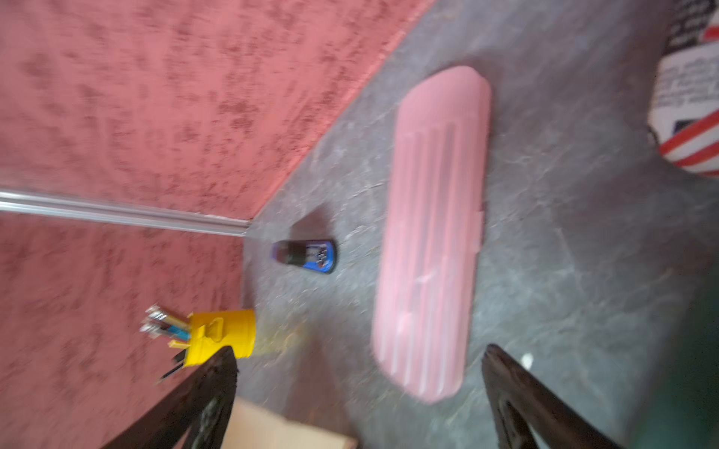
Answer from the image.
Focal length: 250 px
[request] Tell me how far into the scene the pink pencil case seen at column 431, row 232 sits, measured from the camera. Measure in millimetres. Answer in JSON.
[reply] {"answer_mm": 188}
[request] Using depth, how far is the pink pencil case seen at column 431, row 232 from the spot at pixel column 441, row 353? Measure in millimetres. Answer in JSON.
[reply] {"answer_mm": 77}
[request] The spot at pixel column 413, row 204 — depth? Measure in millimetres. Answer in JSON.
[reply] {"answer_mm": 205}
